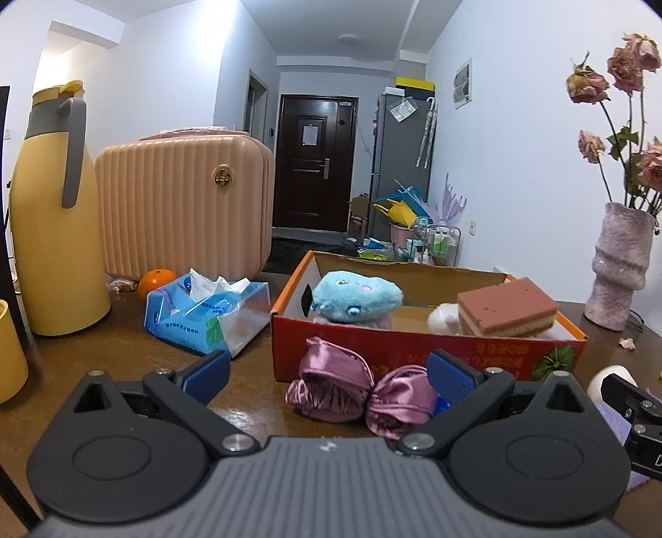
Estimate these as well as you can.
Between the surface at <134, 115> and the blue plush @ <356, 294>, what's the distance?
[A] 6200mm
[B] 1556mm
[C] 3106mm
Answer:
C
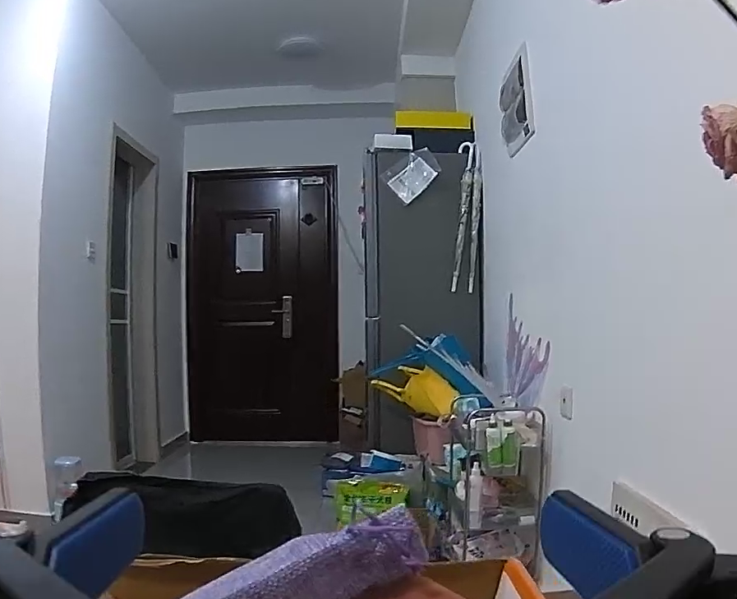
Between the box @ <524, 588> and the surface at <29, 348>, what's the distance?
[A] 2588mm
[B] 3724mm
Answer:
A
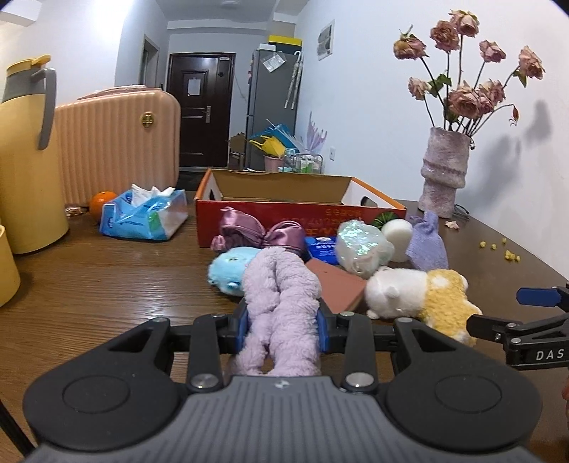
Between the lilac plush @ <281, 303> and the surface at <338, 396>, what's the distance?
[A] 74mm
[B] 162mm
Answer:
A
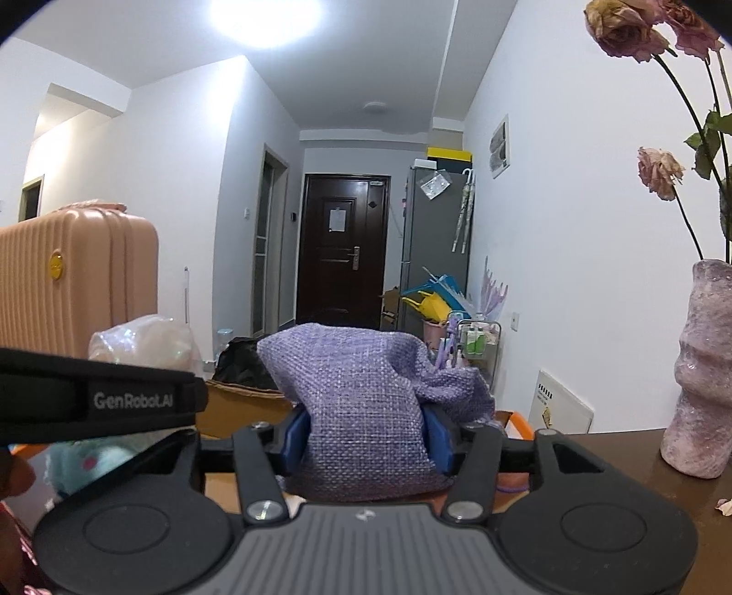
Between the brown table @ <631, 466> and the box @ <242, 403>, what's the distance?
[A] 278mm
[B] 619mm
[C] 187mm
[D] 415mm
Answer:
D
